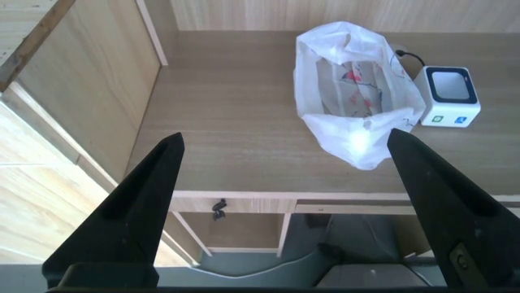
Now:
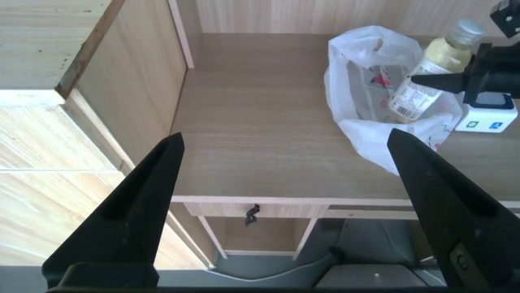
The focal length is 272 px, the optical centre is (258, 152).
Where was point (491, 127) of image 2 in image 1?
[456, 121]
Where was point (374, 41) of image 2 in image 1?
[343, 37]
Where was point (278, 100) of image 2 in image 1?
[248, 96]
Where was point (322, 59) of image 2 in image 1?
[292, 55]
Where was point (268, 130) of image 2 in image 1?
[236, 126]
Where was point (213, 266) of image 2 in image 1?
[197, 263]
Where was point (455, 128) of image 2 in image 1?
[420, 122]
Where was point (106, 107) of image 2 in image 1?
[56, 101]
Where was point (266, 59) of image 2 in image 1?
[240, 56]
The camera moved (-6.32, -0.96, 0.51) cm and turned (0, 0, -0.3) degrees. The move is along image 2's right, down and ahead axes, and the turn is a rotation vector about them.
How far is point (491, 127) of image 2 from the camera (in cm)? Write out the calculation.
In image 1: (456, 121)
Lens distortion: small
Without the rotation = (456, 121) rotated by (0, 0, 0.3) degrees = (456, 122)
Parallax in x = 456 - 491 = -35 px
Pixels from centre = 456 - 258 = 198 px
Depth = (focal length · move right - pixels from centre · move ahead) / parallax = (272 · (-6.32) - 198 · 0.51) / (-35) = (-1719.04 - 100.98) / (-35) = -1820.02 / (-35) = 52.0 cm
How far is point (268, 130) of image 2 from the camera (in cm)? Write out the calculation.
In image 1: (236, 126)
Lens distortion: small
Without the rotation = (236, 126) rotated by (0, 0, 0.3) degrees = (236, 126)
Parallax in x = 236 - 268 = -32 px
Pixels from centre = 236 - 258 = -22 px
Depth = (focal length · move right - pixels from centre · move ahead) / parallax = (272 · (-6.32) - (-22) · 0.51) / (-32) = (-1719.04 - (-11.22)) / (-32) = -1707.82 / (-32) = 53.4 cm
